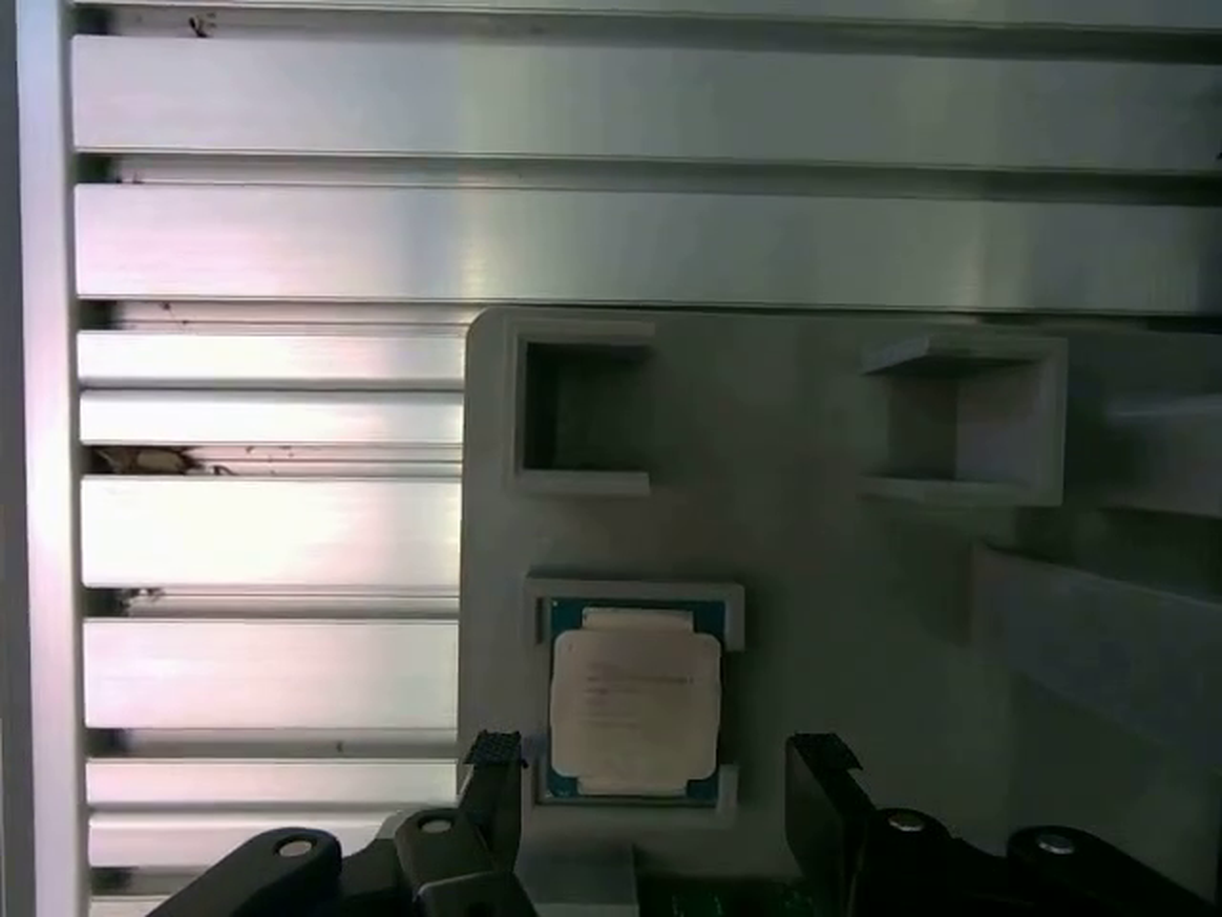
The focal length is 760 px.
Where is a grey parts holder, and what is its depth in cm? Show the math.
Location: (978, 396)
Edge pixels: (888, 419), (1064, 419)
Apparent size = 1064 − 888 = 176 px
Real size ≈ 4.5 cm
Depth = focal length × real size / apparent size = 760 × 4.5 / 176 = 19.4 cm
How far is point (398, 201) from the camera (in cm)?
20.6
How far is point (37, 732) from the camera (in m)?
0.208
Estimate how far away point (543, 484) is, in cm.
16.5
